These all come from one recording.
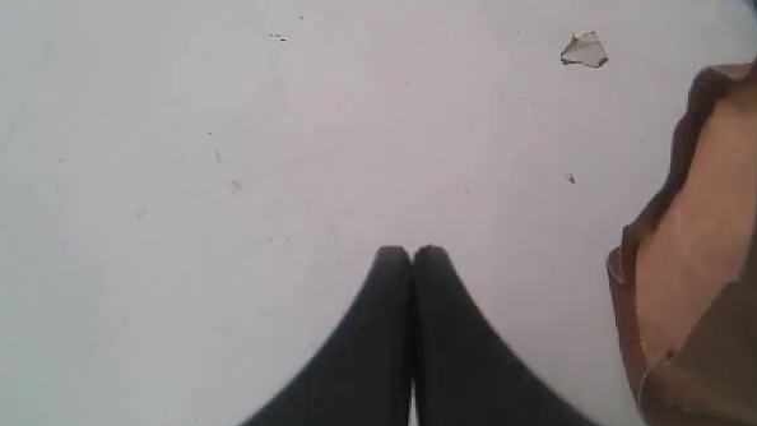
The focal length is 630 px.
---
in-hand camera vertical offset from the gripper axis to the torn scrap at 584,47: 0.1 inches up
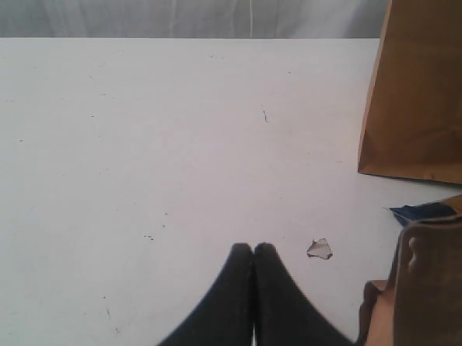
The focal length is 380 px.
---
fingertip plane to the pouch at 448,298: 0.6 inches
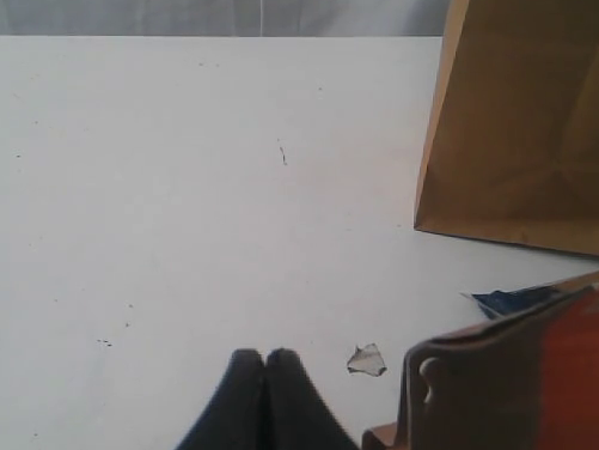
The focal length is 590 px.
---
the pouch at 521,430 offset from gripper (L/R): 2.4 inches right
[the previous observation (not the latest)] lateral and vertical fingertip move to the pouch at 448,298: 2.8 inches right and 0.9 inches down
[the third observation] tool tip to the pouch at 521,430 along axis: 0.5 inches
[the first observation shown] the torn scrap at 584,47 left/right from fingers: 3.3 inches right
